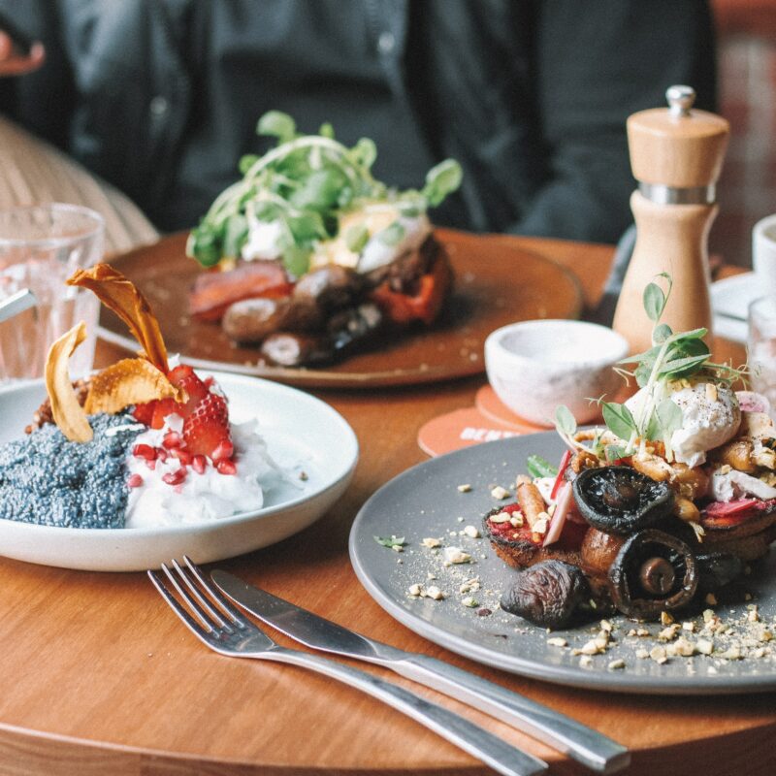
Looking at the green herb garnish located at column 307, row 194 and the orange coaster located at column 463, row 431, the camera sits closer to the orange coaster.
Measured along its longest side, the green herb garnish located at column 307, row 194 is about 18.0cm.
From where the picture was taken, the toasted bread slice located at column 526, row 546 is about 77.9cm away.
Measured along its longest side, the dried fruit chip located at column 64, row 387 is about 5.0cm.
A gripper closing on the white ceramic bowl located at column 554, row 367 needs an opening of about 7.7cm.
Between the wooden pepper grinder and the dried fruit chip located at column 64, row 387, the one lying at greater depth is the wooden pepper grinder.
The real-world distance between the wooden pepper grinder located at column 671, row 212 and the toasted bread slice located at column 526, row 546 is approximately 26.6cm.
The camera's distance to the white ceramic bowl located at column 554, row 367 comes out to 94.5cm.
